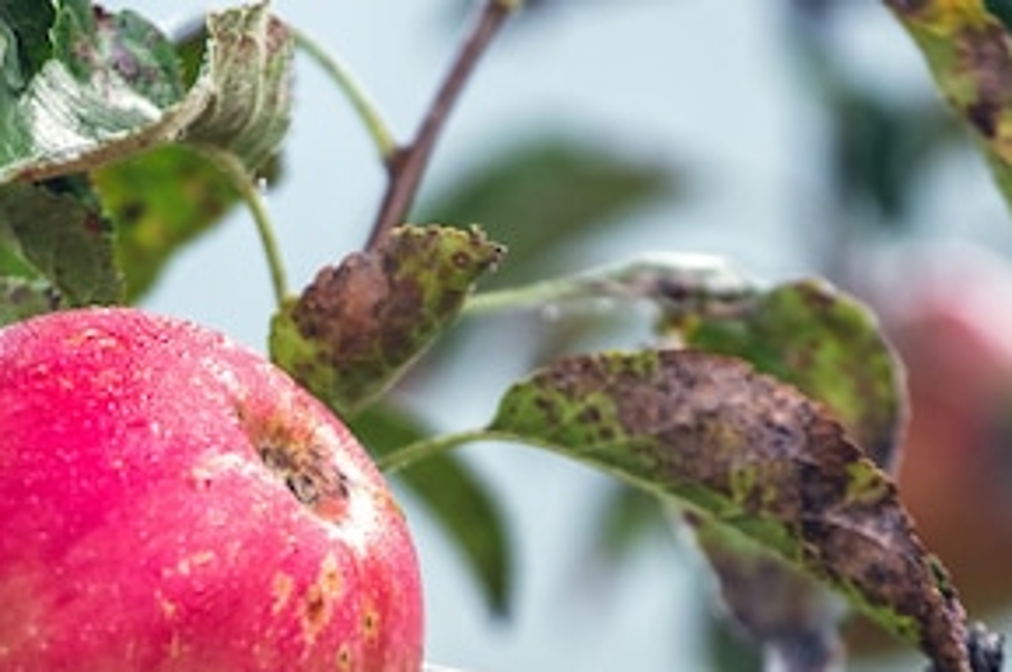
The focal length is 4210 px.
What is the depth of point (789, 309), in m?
0.651
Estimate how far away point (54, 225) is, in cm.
54.6
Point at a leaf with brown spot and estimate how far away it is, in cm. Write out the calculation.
Location: (751, 477)
Opposite edges: (555, 362), (964, 610)
Size in the image = √((964 − 555)² + (610 − 362)²) = 478 px
Physical size ≈ 6.4 cm
Depth = focal length × physical size ÷ size in the image = 4210 × 6.4 ÷ 478 = 56.4 cm
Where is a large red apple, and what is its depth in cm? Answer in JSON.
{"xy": [127, 603], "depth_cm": 49.5}
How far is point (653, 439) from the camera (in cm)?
56.6
